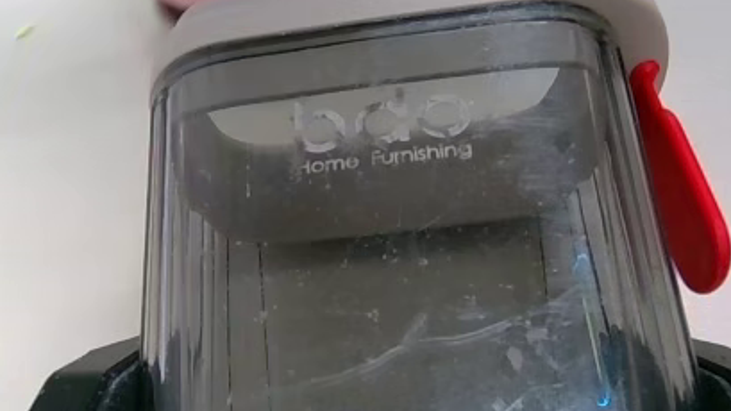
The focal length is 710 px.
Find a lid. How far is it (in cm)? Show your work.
Position in the image: (417, 340)
Edges: (145, 343), (687, 343)
Span in the image = 687 - 145 = 542 px
Real span ≈ 6.4 cm
Depth = focal length · real span / span in the image = 710 · 6.4 / 542 = 8.4 cm
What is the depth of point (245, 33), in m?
0.09
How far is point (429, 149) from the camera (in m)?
0.09
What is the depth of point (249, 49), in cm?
9.4
